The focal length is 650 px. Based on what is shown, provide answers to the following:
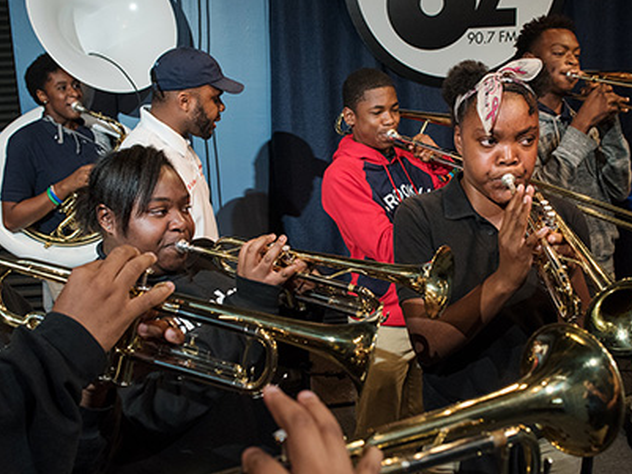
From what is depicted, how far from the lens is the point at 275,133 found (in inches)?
172

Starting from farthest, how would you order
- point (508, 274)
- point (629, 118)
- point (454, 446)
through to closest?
point (629, 118)
point (508, 274)
point (454, 446)

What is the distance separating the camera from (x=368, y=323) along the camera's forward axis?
189 cm

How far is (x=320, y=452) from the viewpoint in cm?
95

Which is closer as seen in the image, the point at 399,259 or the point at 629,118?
the point at 399,259

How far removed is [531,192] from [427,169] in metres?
1.67

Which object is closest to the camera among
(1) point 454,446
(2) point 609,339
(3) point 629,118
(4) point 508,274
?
(1) point 454,446

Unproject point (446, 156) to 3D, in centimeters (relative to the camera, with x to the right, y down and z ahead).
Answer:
(67, -41, 329)

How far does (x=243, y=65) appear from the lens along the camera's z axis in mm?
4423

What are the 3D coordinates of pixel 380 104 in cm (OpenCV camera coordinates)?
(35, -72, 354)

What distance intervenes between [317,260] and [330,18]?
2.48 meters

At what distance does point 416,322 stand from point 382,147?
1.63 meters

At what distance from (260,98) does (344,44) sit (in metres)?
0.68

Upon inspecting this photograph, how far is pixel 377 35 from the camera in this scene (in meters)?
4.27

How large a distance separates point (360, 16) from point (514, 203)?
2740 millimetres

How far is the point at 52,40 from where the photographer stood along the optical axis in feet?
11.6

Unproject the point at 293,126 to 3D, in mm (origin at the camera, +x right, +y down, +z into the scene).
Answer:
(-146, -737, 4342)

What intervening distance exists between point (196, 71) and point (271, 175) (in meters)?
1.20

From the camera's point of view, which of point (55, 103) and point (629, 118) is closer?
point (55, 103)

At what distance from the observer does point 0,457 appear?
1.19 metres

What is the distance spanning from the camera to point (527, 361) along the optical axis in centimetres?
164

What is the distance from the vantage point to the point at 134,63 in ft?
12.7

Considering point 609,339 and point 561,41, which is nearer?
point 609,339
